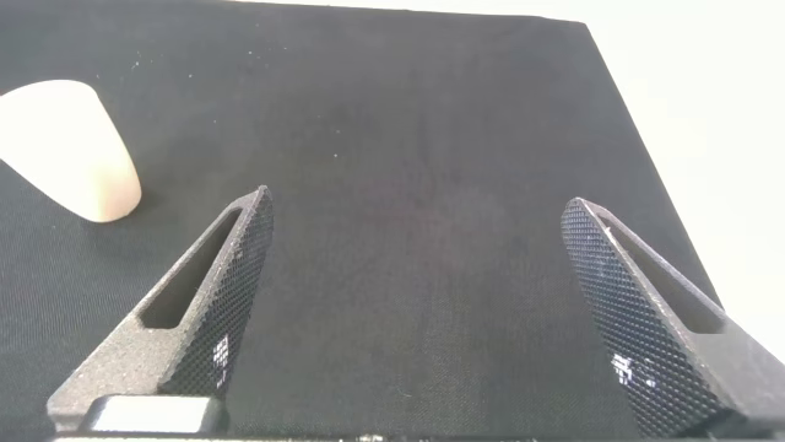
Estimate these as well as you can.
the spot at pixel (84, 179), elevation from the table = 6 cm
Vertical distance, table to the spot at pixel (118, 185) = 4 cm
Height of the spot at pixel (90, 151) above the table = 8 cm
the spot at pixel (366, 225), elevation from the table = 0 cm
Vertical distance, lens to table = 29 cm
